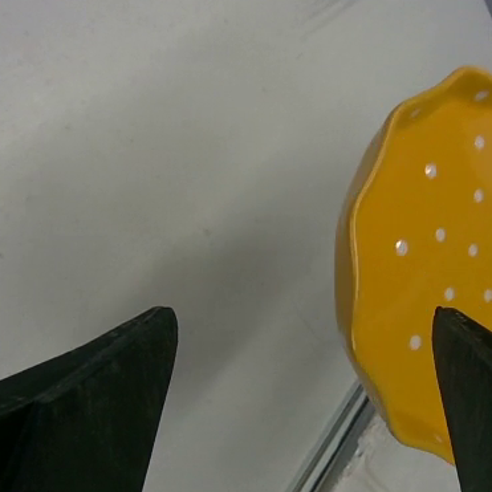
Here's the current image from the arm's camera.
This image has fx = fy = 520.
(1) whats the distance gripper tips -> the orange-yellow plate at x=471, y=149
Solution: approx. 158mm
